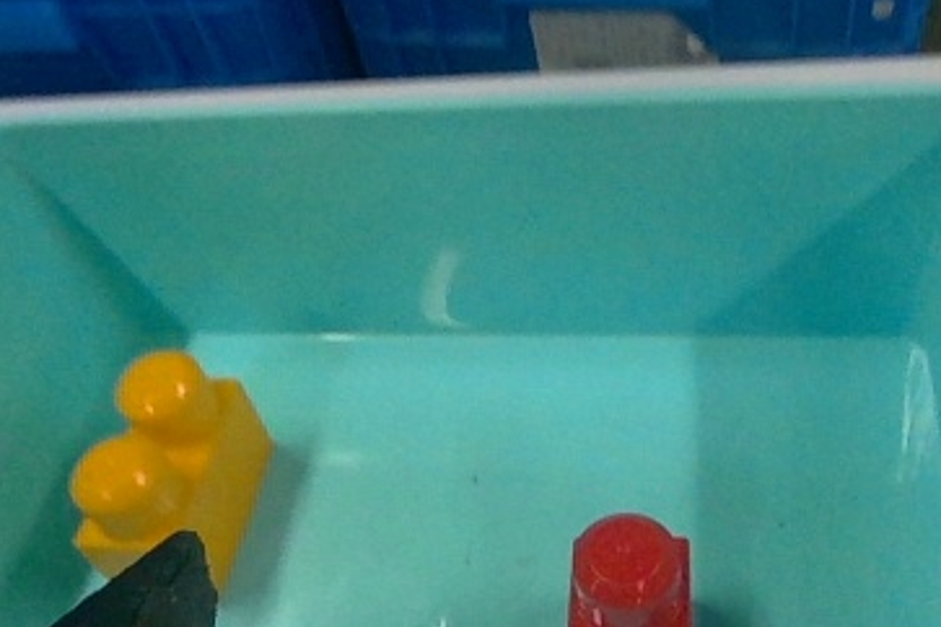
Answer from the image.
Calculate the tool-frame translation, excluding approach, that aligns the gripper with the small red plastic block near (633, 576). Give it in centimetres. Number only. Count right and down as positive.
1.2, 9.7
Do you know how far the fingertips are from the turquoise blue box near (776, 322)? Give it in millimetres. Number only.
254
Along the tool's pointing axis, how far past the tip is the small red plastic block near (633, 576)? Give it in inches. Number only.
4.2
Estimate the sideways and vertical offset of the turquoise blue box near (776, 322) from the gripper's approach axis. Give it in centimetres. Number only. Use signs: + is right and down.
6.6, 9.5
